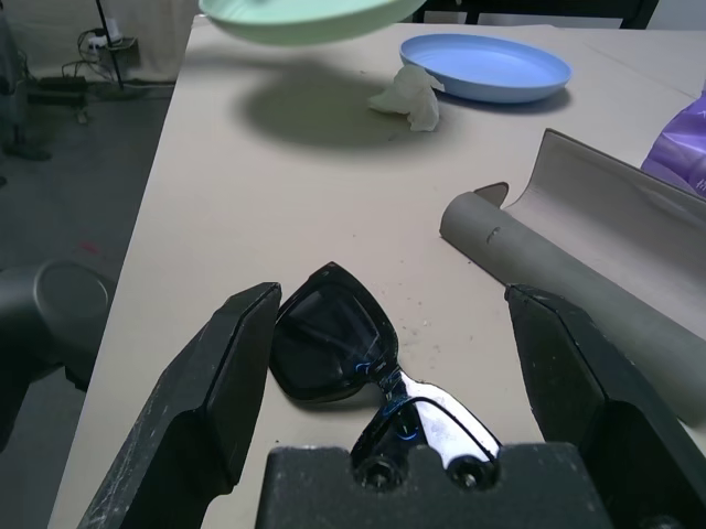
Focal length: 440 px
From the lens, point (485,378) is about 188 mm away.
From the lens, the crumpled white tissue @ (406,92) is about 381 mm away.
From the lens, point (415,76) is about 377 mm away.
